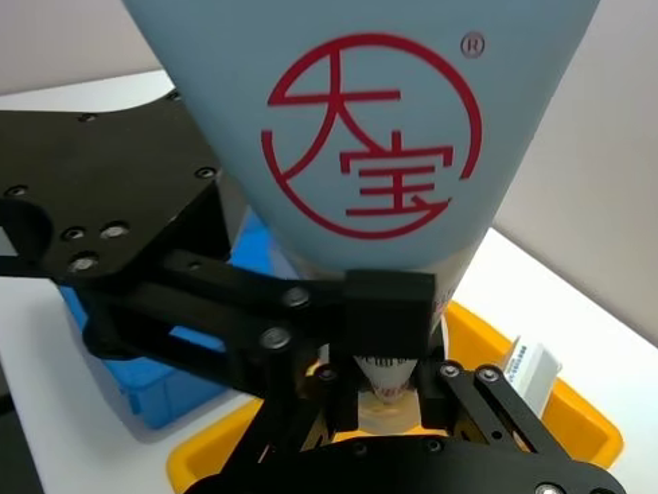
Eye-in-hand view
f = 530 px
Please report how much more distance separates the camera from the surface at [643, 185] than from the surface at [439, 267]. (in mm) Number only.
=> 339
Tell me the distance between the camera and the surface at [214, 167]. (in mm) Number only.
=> 128
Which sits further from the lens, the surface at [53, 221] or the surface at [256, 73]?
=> surface at [53, 221]
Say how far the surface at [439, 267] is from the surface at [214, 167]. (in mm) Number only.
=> 58
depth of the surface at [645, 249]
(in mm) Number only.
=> 471
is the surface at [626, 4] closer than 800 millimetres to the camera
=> Yes.
